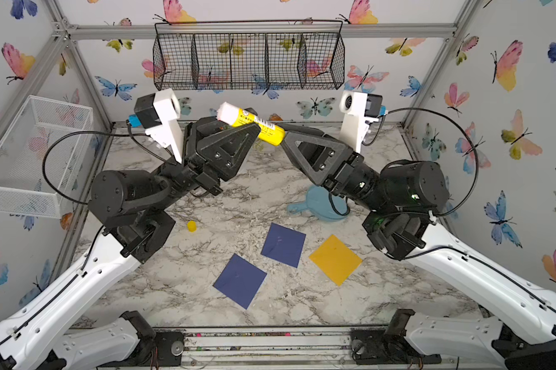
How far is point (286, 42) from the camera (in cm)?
96.4
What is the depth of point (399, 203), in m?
0.426
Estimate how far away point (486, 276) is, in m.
0.426
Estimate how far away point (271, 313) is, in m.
0.811
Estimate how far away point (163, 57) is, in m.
1.005
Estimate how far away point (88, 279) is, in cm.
42.3
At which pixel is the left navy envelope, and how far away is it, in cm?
(240, 279), 86.8 cm
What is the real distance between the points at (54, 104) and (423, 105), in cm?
119.6
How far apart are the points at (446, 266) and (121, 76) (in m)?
1.069
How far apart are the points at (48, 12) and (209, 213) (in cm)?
74.4
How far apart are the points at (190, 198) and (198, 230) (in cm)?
11.6
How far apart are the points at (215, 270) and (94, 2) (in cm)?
84.1
